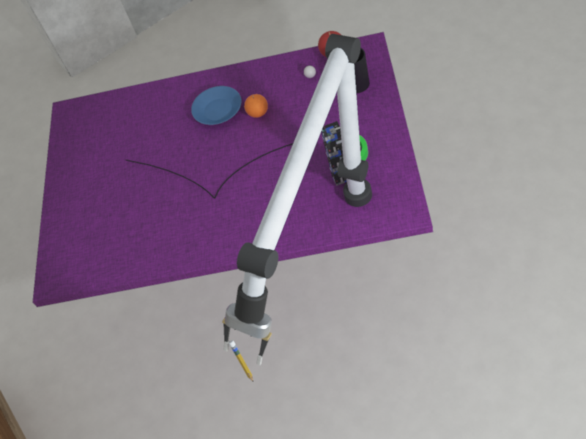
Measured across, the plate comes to 14 centimeters.
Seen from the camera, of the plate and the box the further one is the plate.
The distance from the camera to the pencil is 158 centimeters.
